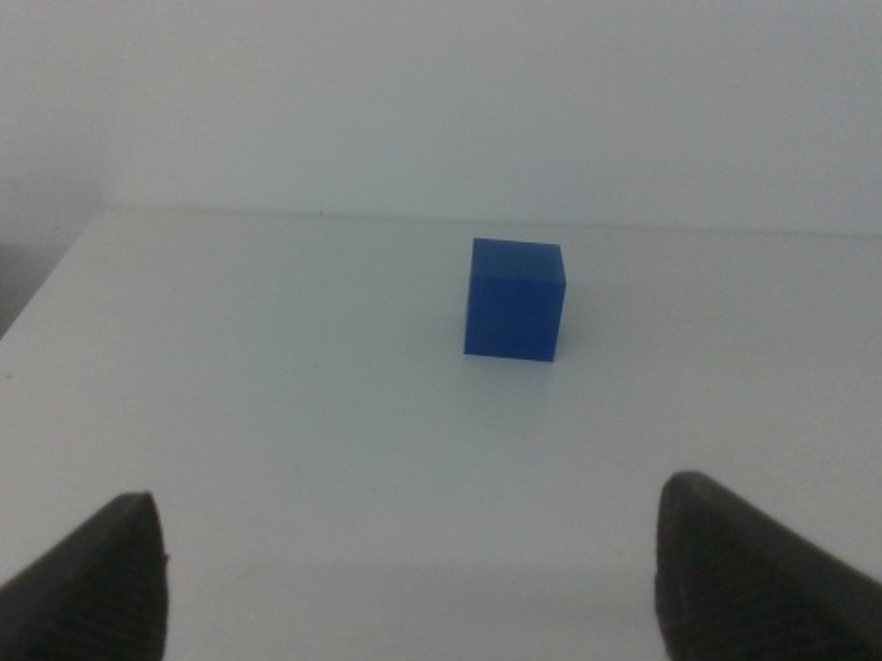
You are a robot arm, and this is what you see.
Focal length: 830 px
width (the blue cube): 0.049 m
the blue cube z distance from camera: 0.449 m
